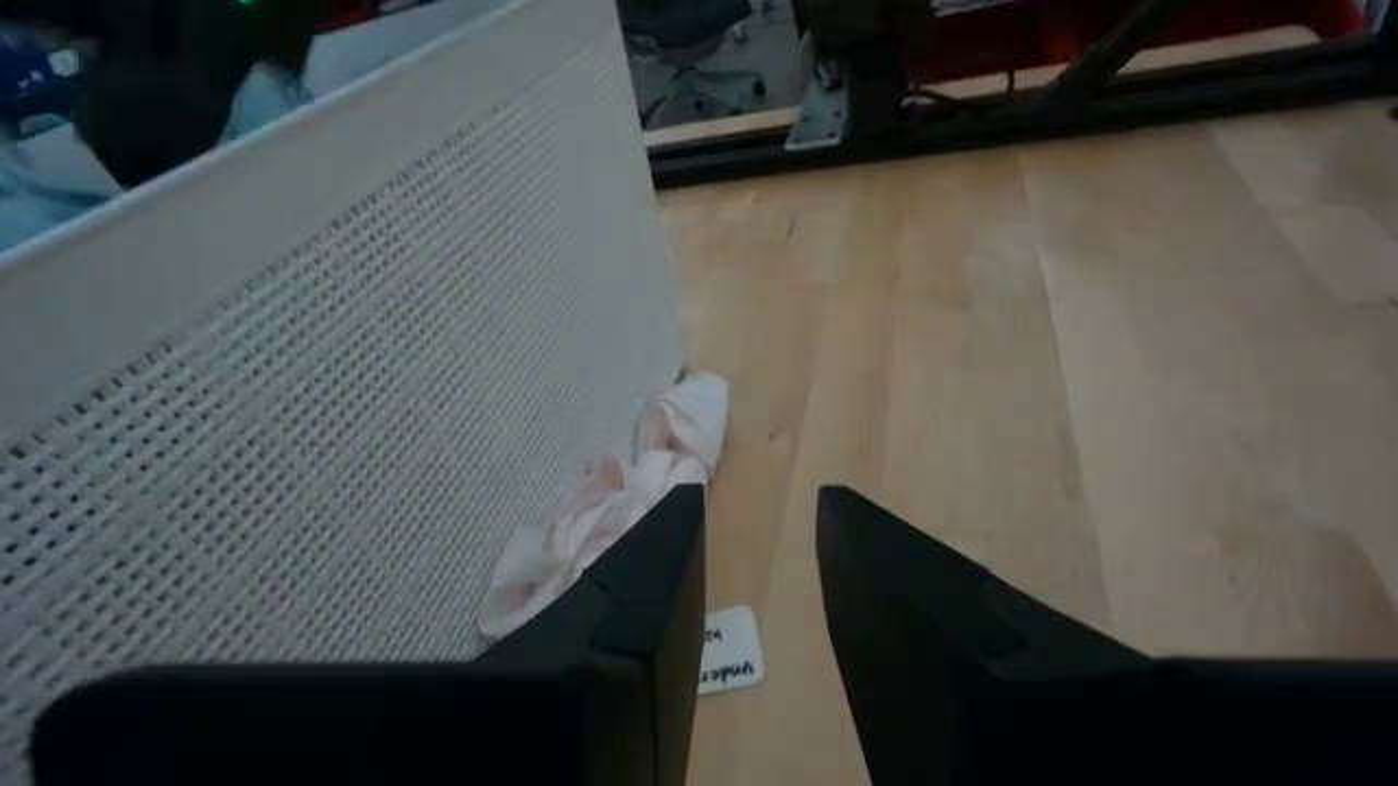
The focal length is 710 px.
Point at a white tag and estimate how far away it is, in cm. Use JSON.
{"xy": [730, 664], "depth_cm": 27.8}
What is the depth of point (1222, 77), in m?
0.55
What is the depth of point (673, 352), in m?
0.40
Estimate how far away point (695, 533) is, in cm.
8.6
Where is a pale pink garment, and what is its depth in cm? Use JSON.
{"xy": [555, 546], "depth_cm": 25.3}
